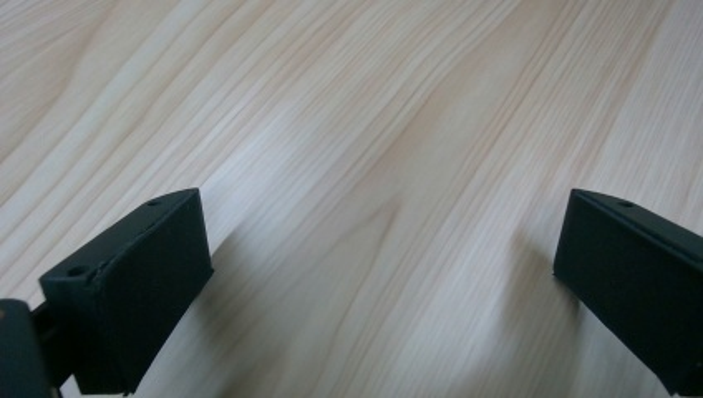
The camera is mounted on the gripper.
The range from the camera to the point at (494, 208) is 10.4 cm.
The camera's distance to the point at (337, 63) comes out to 12.6 cm.
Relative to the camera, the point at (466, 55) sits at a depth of 12.8 cm.
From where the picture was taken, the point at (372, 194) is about 10.5 cm away.
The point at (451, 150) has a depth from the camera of 11.2 cm.
